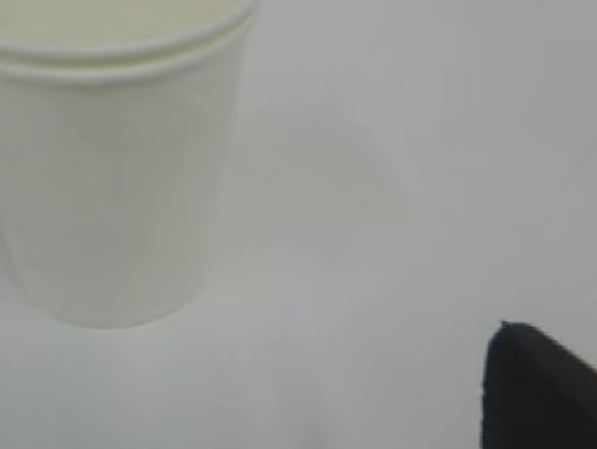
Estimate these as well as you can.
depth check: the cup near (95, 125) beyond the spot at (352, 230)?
no
